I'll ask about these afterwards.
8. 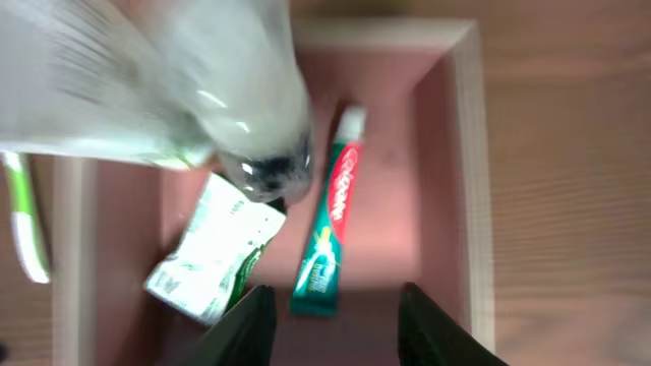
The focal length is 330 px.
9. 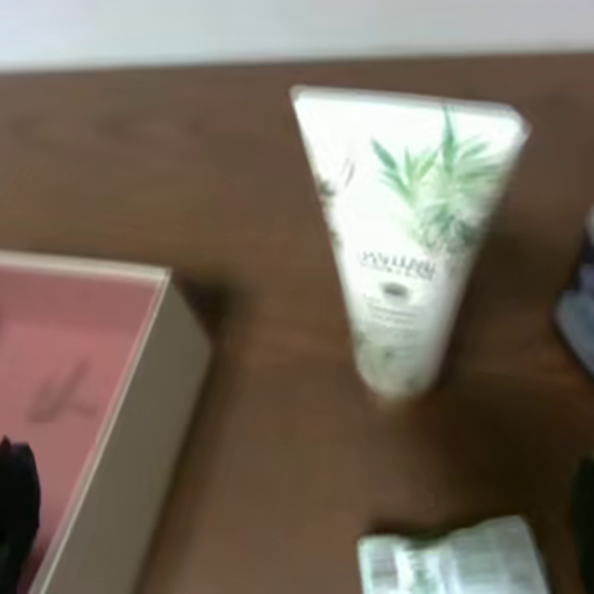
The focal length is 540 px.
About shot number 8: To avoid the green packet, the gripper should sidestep right.
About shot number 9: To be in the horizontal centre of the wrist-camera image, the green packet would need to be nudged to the left.
